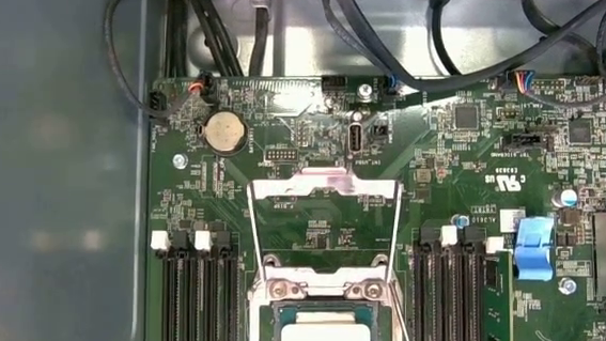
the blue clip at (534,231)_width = 2 centimeters
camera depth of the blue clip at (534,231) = 21 centimeters
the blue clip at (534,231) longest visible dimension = 3 centimeters
